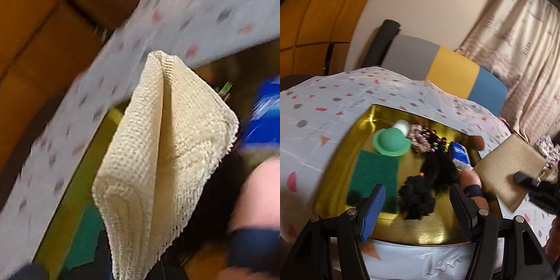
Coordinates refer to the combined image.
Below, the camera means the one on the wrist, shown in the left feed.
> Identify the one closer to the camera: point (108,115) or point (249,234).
point (249,234)
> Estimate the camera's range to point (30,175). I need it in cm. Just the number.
68.1
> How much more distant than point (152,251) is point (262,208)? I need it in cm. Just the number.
9.5
